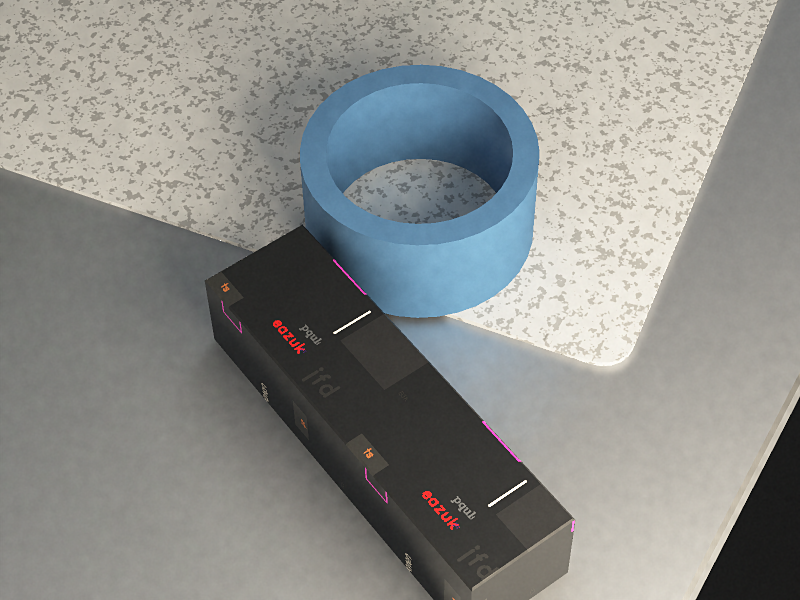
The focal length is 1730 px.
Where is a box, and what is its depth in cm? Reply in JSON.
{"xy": [388, 426], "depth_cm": 63.3}
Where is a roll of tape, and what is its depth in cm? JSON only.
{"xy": [430, 131], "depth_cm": 74.7}
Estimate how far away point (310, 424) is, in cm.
65.4
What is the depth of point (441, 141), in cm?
75.1
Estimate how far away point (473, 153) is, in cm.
74.7
